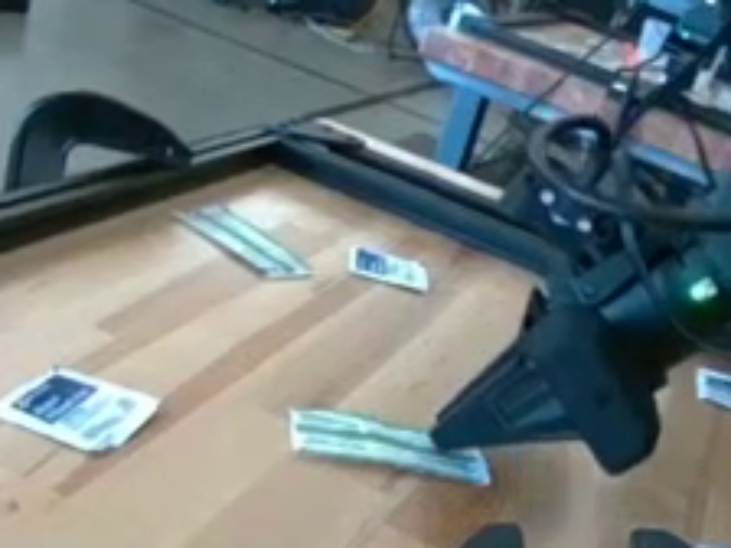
What's the depth of the spot at pixel [373, 464] in this frame in mm? Number only. 456
Please identify which of the spot at pixel [282, 526] and the spot at pixel [298, 106] is nearest the camera. spot at pixel [282, 526]
Does the spot at pixel [722, 474] lie beyond 1000 mm of the camera? True or false? False
Looking at this photo, what's the depth of the spot at pixel [386, 383] in mm? Number only. 532
How far are the spot at pixel [60, 40] and the spot at pixel [373, 464] from each other in mm? Number only. 4448
From the spot at pixel [722, 474], how far is the spot at pixel [386, 383] in mm? Number only. 190
